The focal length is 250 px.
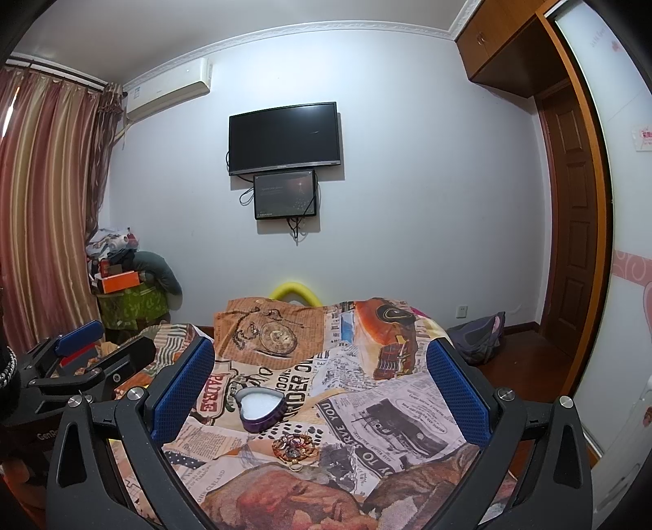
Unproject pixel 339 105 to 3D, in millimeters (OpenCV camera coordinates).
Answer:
(145, -1095, 1421)

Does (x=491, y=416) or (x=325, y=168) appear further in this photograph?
(x=325, y=168)

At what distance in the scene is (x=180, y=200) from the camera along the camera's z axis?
1.631 metres

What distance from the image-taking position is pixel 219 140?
1.525 metres

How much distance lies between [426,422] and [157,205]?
6.884 ft

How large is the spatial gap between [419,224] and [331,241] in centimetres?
59.4

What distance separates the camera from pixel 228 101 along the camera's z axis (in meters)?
1.461

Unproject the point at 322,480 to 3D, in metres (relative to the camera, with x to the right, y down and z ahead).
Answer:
(0.006, 0.267, 0.236)

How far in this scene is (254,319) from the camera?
32.96 inches

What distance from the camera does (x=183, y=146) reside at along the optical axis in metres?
1.550

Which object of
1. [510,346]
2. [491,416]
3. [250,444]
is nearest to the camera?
[491,416]

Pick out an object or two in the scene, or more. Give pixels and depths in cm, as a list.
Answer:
- dark bag (477, 338): 132.8 cm

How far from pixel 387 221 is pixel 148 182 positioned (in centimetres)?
186.7

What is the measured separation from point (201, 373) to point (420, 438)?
1.260ft

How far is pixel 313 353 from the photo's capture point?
0.779 metres

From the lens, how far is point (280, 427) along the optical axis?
1.151 ft

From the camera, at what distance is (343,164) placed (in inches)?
59.12
